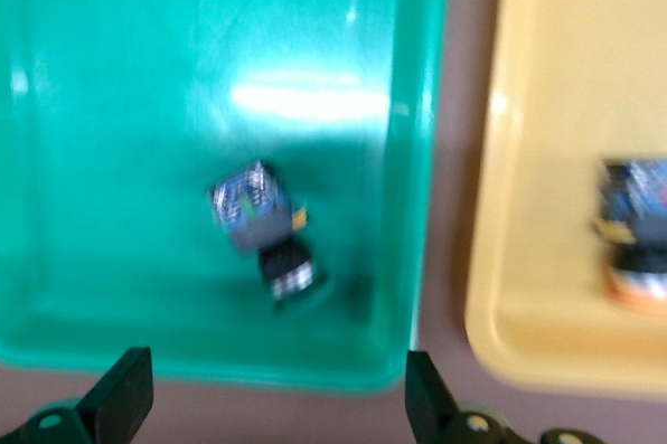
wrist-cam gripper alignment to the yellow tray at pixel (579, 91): Right by 6 in, then up by 4 in
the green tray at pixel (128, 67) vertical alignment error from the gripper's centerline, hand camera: Up by 5 in
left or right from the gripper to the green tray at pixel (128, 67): Left
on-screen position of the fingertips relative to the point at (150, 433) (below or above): Above
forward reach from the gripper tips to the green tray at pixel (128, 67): 4 in
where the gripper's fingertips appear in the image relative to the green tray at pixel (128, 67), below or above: Below
